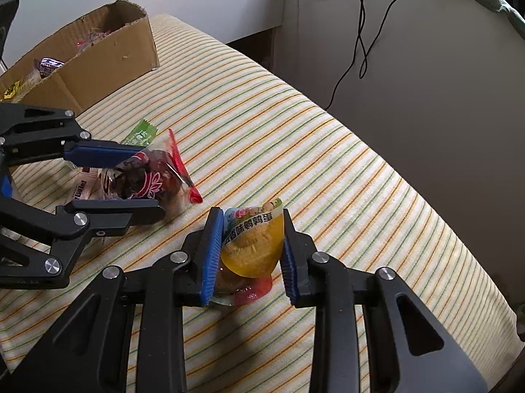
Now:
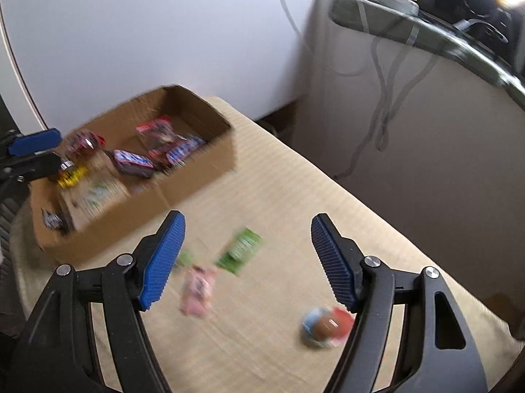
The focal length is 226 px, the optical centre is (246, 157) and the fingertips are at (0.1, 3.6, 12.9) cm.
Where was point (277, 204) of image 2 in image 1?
[193, 95]
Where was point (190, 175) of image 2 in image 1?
[95, 66]
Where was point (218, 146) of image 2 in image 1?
[123, 30]
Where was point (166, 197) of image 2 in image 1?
[73, 95]
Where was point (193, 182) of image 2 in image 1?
[104, 81]
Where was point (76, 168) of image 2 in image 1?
[13, 84]
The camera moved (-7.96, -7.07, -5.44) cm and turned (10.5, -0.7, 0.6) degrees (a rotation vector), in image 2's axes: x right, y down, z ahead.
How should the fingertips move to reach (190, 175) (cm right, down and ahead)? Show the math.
Match in image 1: (95, 66)
Lens distortion: too large to triangulate
Depth ≈ 23.0 cm
Right of the camera = (x - centre x) · depth / focal length = (190 - 246) · 23.0 / 226 = -5.7 cm
Down from the camera = (y - centre y) · depth / focal length = (175 - 157) · 23.0 / 226 = 1.8 cm
From the fingertips = (right, down, depth) - fingertips = (-5.7, 1.8, 23.0) - (0.1, 3.6, 12.9) = (-5.8, -1.8, 10.1) cm
Between the fingers? no
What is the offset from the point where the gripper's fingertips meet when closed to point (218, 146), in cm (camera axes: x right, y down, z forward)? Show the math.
Match in image 1: (123, 30)
Lens distortion: too large to triangulate
Depth ≈ 23.6 cm
Right of the camera = (x - centre x) · depth / focal length = (218 - 246) · 23.6 / 226 = -2.9 cm
Down from the camera = (y - centre y) · depth / focal length = (146 - 157) · 23.6 / 226 = -1.1 cm
From the fingertips = (right, down, depth) - fingertips = (-2.9, -1.1, 23.6) - (0.1, 3.6, 12.9) = (-3.0, -4.7, 10.7) cm
Between the fingers? no
